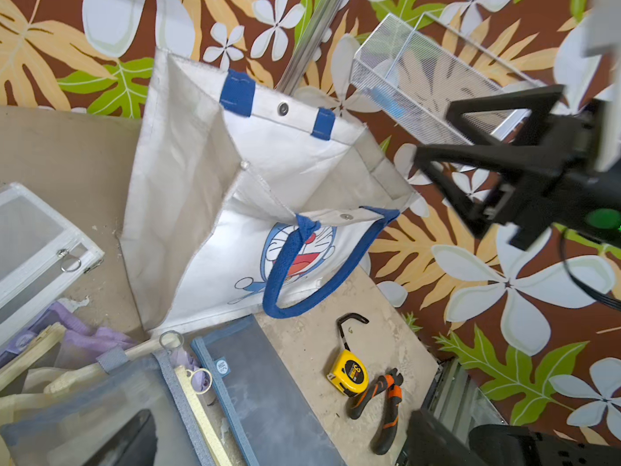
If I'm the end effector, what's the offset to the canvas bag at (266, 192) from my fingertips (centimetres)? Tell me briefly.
1.3cm left, 2.9cm up and 16.1cm forward in the hand's frame.
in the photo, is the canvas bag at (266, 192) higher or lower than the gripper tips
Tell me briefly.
In the photo, the canvas bag at (266, 192) appears higher than the gripper tips.
